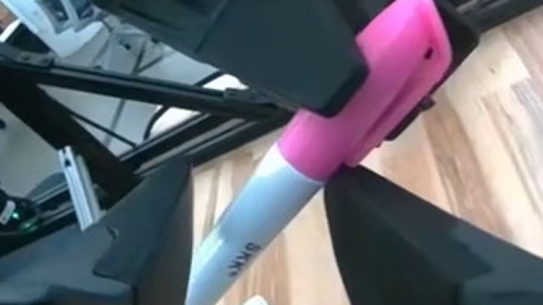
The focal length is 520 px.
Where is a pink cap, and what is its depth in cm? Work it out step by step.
Position in the image: (404, 43)
Edge pixels: (292, 166), (438, 19)
Size in the image = sqrt((438 - 292)^2 + (166 - 19)^2) = 207 px
Real size: about 3.6 cm
Depth = focal length * real size / size in the image = 520 * 3.6 / 207 = 9.0 cm
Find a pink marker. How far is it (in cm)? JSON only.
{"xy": [323, 145], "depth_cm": 9.5}
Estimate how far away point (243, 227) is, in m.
0.10
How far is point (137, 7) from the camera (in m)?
0.13
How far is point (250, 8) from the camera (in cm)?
10.6
